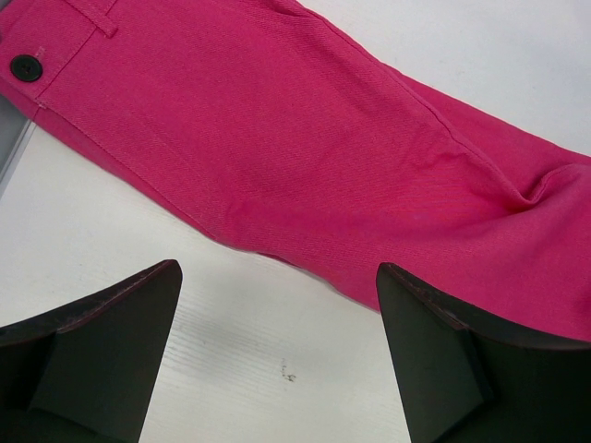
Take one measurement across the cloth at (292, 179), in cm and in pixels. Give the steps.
Real size ≈ 20.8 cm
Endpoints: (255, 250), (363, 48)
Apparent size = sqrt((363 - 255)^2 + (250 - 48)^2) = 229 px
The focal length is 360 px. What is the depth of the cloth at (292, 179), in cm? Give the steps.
Depth = focal length * real size / apparent size = 360 * 20.8 / 229 = 32.7 cm
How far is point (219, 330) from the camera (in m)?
0.320
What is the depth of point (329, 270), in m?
0.325
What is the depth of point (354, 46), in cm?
32.6
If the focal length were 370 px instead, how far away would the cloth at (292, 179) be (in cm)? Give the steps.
Depth = focal length * real size / apparent size = 370 * 20.8 / 229 = 33.6 cm
